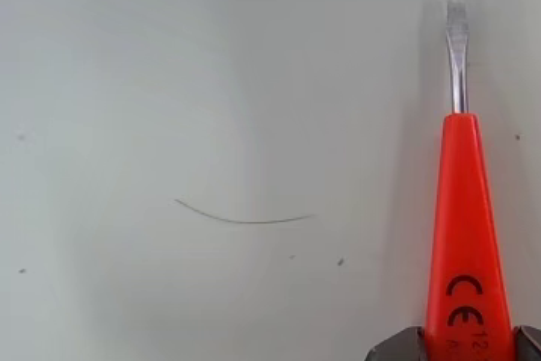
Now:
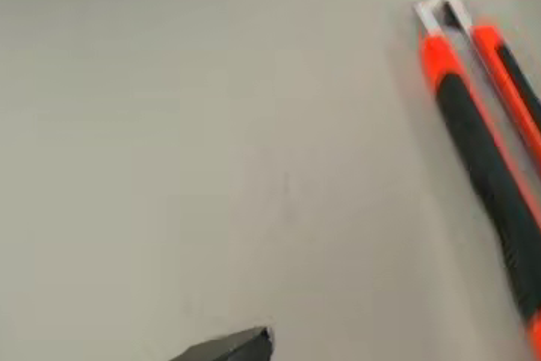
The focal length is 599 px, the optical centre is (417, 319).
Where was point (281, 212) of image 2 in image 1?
out of view
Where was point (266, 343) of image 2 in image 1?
on the gripper
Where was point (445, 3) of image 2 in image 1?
out of view
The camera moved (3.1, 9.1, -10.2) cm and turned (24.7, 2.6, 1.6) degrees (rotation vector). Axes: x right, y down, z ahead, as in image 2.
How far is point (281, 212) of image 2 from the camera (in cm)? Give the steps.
In image 1: out of view, so can't triangulate
Depth ≈ 17.6 cm
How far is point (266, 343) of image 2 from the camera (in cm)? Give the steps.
In image 1: it moves with the camera, so can't triangulate
Depth ≈ 10.4 cm
